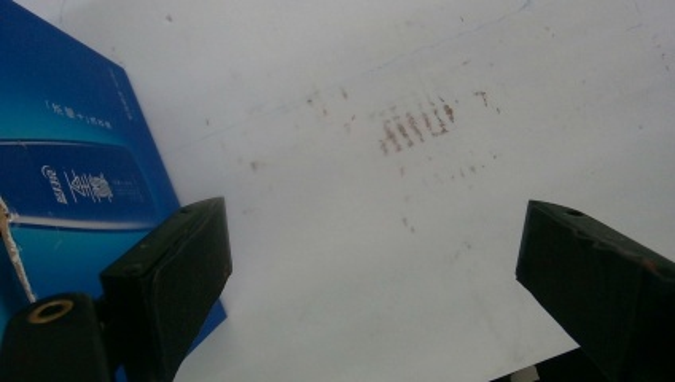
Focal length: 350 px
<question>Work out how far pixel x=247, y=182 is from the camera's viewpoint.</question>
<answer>30.9 cm</answer>
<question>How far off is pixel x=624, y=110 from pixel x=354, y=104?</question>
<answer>24.2 cm</answer>
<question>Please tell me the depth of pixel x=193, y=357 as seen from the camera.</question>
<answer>30.7 cm</answer>
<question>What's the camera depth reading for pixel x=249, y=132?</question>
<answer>30.9 cm</answer>
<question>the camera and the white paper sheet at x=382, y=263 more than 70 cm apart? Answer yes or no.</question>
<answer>no</answer>
